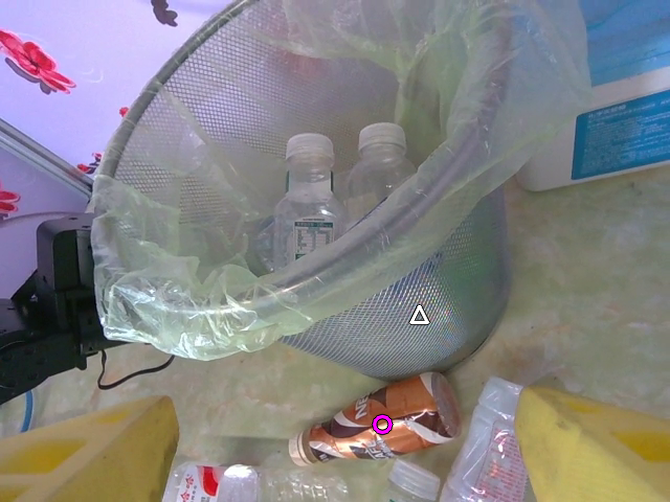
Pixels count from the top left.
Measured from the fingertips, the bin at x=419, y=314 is 17 centimeters away.
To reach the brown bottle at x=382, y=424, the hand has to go right.
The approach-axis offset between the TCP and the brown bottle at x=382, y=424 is 18 centimeters.
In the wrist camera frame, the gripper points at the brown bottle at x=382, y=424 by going down.
